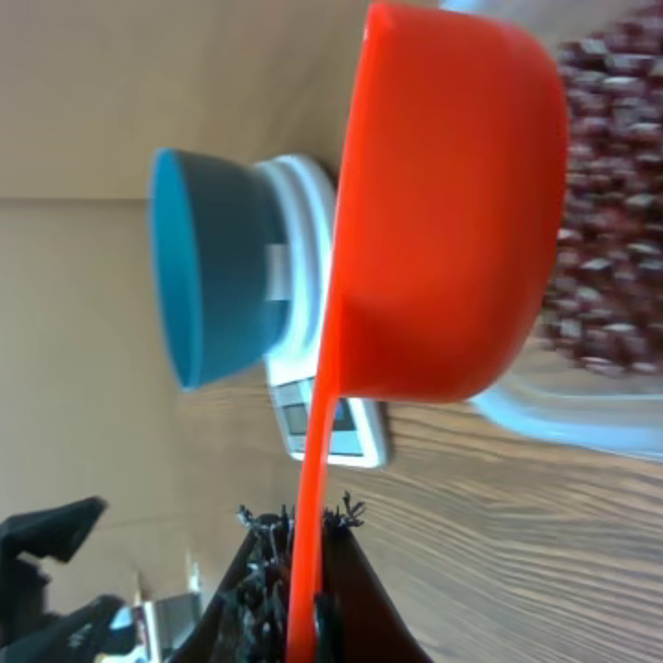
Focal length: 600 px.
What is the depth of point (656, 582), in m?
0.199
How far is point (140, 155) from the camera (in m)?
0.928
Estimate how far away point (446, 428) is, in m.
0.306
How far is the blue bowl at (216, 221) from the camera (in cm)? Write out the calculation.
Physical size ≈ 13.6 cm
Opposite edges: (210, 158), (231, 374)
Size in the image = √((231 − 210)² + (374 − 158)²) = 217 px
Distance = focal length × physical size ÷ size in the image = 600 × 13.6 ÷ 217 = 37.6 cm
